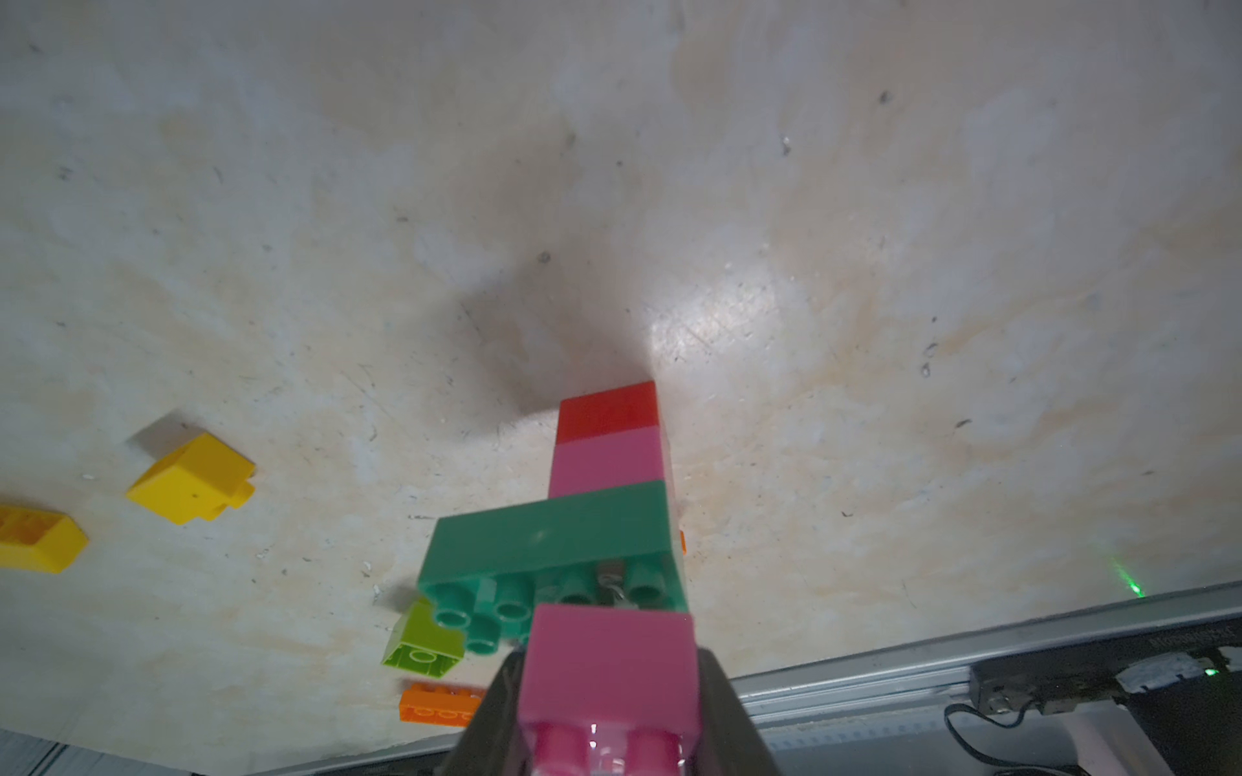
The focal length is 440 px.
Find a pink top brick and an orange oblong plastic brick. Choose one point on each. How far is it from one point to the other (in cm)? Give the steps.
Pink top brick: pixel (610, 674), depth ≈ 7.2 cm
Orange oblong plastic brick: pixel (433, 704), depth ≈ 26.5 cm
Gap in the image plane ≈ 16.6 cm
Depth gap = 26.5 - 7.2 = 19.3 cm
Total distance = √(gap in the image plane² + depth gap²) = √(16.6² + 19.3²) = 25.5 cm
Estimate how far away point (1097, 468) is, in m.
0.15
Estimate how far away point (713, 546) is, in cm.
18.2
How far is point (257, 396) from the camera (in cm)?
14.5
